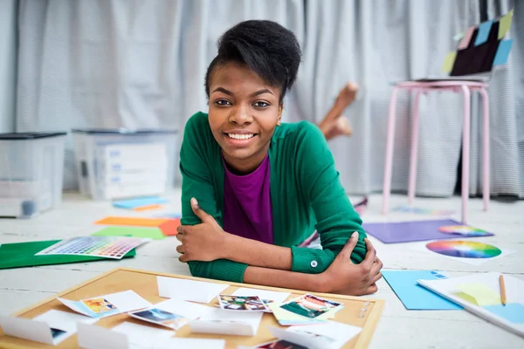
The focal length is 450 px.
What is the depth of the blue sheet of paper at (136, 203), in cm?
207.7
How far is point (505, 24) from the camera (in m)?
1.645
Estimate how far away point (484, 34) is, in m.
1.768
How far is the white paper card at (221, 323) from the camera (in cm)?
67.9
